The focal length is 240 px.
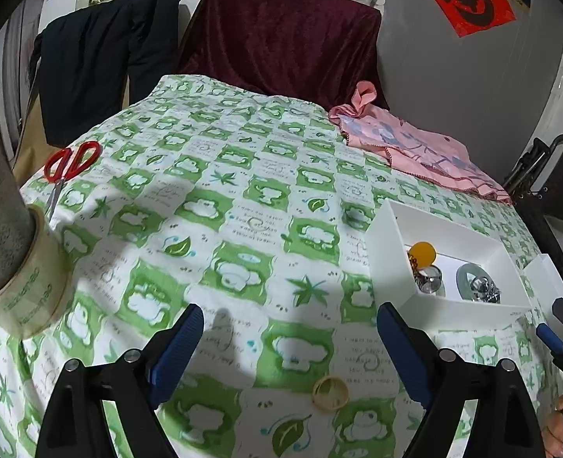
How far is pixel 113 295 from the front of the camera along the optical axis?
12.3 cm

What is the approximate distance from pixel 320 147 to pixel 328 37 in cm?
30.5

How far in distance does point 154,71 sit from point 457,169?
0.774 m

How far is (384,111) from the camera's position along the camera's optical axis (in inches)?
23.36

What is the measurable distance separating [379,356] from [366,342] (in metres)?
0.014

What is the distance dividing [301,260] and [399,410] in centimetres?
13.0

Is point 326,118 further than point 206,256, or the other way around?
point 326,118

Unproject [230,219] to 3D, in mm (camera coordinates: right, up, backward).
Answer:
(-42, 8, -193)

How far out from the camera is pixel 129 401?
4.4 cm

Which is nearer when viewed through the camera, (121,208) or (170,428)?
(170,428)

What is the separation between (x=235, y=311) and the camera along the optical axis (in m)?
0.139

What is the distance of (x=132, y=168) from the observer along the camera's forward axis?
0.221 m

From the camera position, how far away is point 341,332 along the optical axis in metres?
0.143

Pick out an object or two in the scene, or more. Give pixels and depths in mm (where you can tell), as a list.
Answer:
- pale yellow translucent ring [330, 392]
- green-and-white patterned tablecloth [251, 194]: 222 mm

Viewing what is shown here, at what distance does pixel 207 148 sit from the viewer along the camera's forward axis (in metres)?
0.270

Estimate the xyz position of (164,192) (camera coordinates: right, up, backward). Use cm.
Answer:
(-10.7, 3.4, -20.2)

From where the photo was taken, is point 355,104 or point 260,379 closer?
point 260,379

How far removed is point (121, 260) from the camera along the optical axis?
140 mm
